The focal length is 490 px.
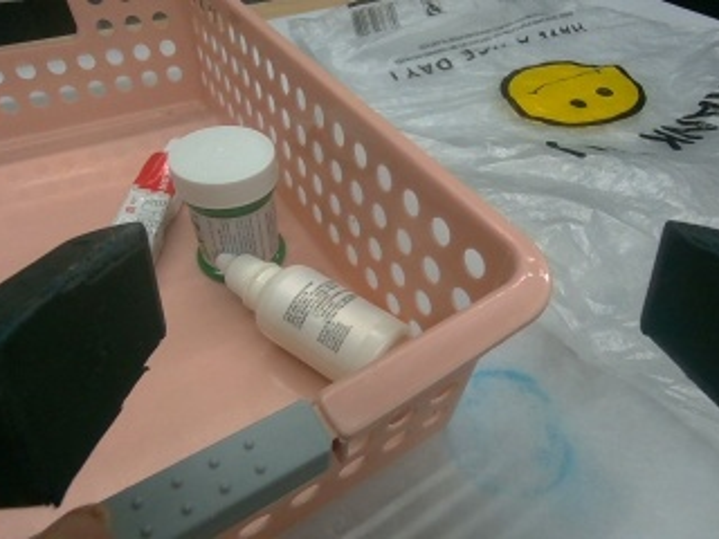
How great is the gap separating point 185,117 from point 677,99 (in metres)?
0.347

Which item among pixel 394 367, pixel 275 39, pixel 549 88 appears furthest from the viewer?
pixel 549 88

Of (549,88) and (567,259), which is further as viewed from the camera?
(549,88)

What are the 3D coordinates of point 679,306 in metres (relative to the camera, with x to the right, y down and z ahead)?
(0.053, 0.006, 0.078)

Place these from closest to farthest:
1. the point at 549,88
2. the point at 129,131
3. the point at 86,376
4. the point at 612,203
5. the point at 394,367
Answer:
1. the point at 86,376
2. the point at 394,367
3. the point at 612,203
4. the point at 129,131
5. the point at 549,88

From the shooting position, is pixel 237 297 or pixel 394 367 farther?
pixel 237 297

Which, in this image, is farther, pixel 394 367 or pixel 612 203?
pixel 612 203

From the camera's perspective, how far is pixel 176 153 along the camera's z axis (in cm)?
18.7

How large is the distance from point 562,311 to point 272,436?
163mm

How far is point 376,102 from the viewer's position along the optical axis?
327mm

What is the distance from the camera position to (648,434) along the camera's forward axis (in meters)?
0.171

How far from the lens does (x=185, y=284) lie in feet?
0.702

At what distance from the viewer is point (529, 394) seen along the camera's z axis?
0.180 meters

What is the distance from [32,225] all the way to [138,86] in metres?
0.110

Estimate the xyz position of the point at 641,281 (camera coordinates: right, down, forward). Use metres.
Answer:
(0.132, 0.006, 0.222)

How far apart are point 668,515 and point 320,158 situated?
176 mm

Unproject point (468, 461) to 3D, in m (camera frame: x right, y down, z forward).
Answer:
(0.037, 0.065, 0.163)

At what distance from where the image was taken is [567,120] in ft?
1.051

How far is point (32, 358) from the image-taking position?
0.189ft

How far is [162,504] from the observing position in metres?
0.076

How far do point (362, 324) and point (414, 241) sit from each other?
0.108ft

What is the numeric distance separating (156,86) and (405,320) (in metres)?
0.230

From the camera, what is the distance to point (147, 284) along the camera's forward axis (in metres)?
0.082
